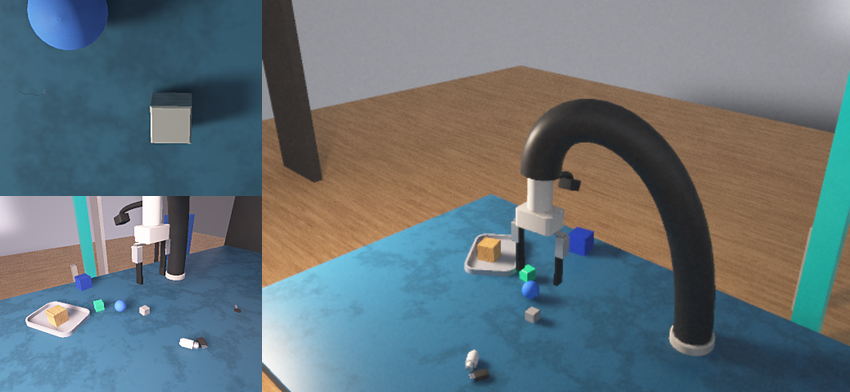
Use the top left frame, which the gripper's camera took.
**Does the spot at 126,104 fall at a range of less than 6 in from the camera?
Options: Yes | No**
No

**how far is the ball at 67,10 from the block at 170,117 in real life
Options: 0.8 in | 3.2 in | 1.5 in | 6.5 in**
3.2 in

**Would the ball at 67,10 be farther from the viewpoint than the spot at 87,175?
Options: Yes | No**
No

